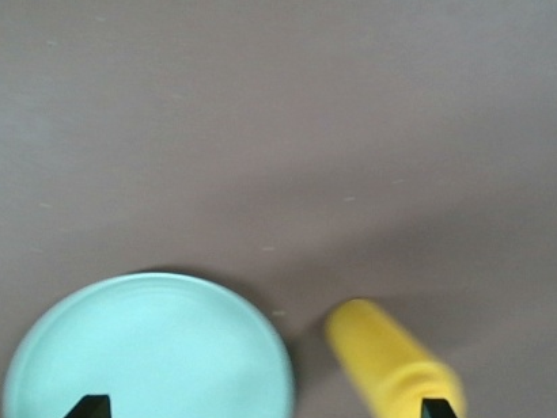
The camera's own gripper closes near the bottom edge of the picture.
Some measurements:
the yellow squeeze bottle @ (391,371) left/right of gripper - Right
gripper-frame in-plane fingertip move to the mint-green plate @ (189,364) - 7.8 centimeters left, 8.1 centimeters down
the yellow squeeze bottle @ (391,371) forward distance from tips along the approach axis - 13.0 centimeters
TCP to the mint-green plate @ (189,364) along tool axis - 23.5 centimeters
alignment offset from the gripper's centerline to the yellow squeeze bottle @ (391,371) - 6.1 centimeters right, 4.3 centimeters down
